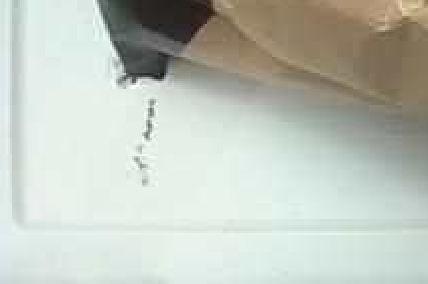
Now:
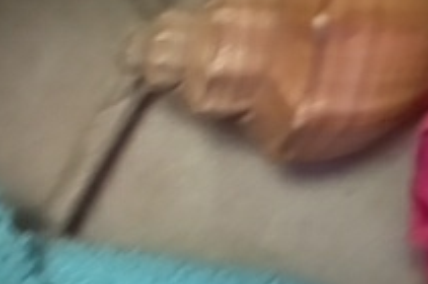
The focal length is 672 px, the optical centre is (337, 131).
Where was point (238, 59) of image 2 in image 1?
out of view
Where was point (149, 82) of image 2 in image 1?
out of view
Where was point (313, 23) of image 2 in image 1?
out of view
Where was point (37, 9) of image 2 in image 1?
out of view
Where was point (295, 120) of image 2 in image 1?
out of view
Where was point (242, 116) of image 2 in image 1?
out of view
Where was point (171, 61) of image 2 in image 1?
out of view
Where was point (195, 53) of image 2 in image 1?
out of view
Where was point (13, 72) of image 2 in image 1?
out of view
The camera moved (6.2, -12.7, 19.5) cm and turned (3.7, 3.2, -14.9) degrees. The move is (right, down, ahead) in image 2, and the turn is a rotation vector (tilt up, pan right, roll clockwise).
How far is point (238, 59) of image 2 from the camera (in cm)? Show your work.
Same point in image 1: out of view, so can't triangulate
Depth ≈ 8.8 cm
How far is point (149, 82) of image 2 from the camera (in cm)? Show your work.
Same point in image 1: out of view, so can't triangulate
Depth ≈ 9.1 cm
